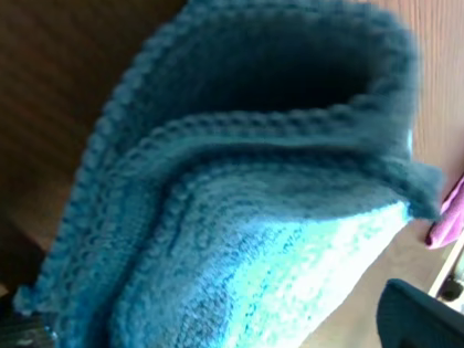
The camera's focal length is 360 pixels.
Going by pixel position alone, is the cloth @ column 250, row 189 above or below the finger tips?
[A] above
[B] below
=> [A]
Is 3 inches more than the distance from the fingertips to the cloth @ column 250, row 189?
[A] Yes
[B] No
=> [A]
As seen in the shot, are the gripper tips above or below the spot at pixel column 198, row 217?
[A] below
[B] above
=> [A]
